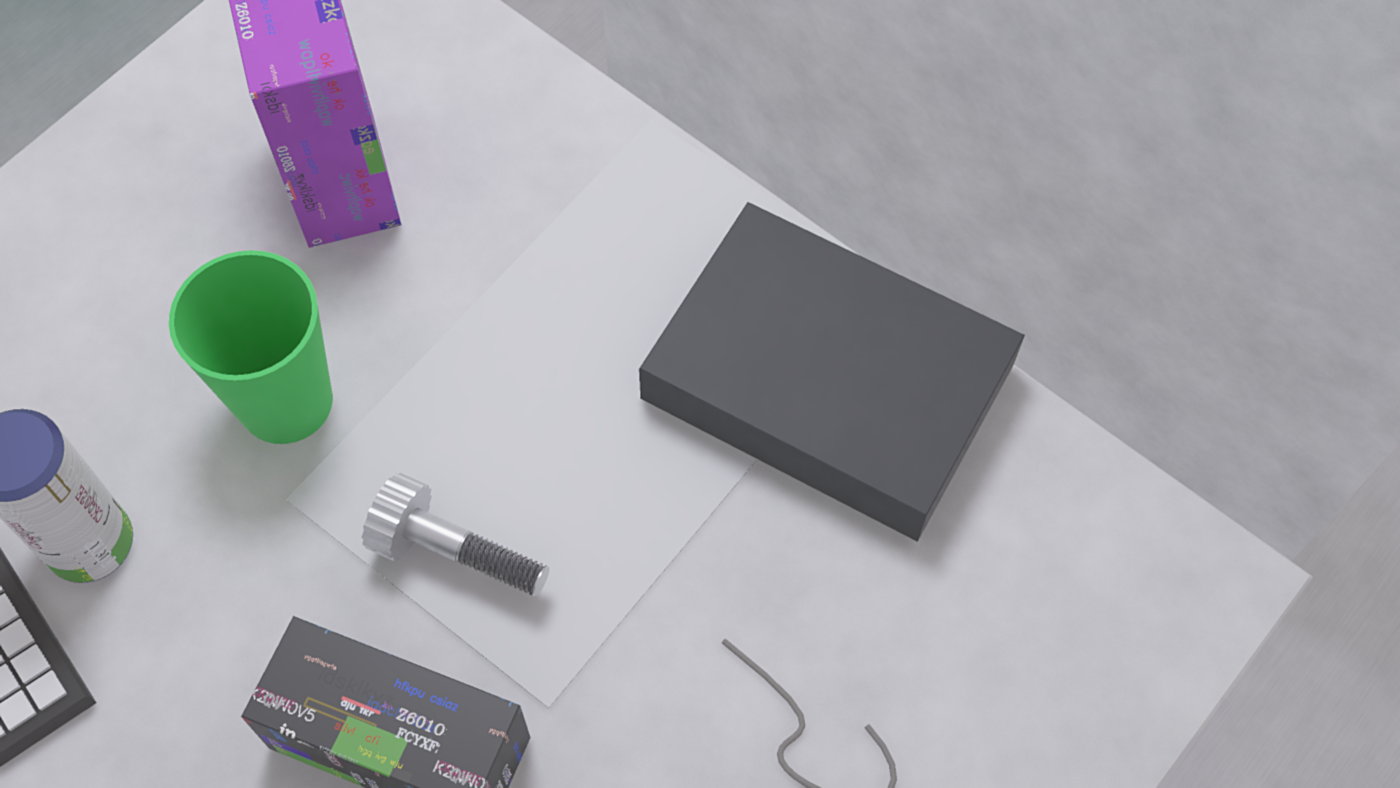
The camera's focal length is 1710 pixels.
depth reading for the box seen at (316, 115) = 986 mm
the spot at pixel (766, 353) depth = 1023 mm
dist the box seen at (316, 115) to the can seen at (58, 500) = 259 mm
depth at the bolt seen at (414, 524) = 984 mm
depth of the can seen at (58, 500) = 909 mm
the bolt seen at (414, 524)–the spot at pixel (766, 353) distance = 230 mm
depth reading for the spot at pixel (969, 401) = 1010 mm
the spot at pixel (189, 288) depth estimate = 965 mm
